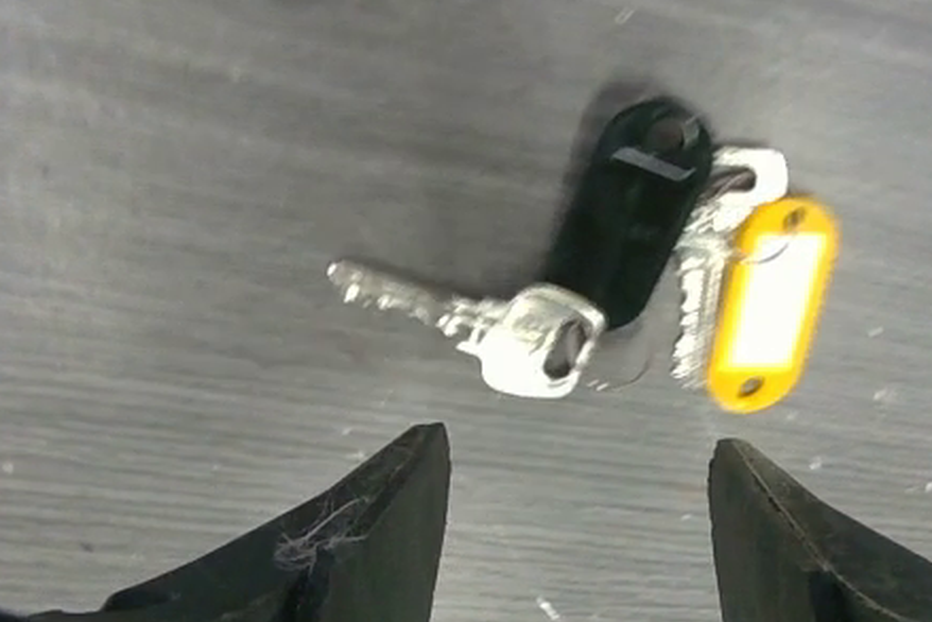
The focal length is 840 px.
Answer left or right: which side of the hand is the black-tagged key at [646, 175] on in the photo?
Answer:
Right.
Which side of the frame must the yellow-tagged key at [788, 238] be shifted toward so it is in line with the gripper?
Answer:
Left.
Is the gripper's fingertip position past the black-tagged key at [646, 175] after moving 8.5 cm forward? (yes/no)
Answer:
Yes.
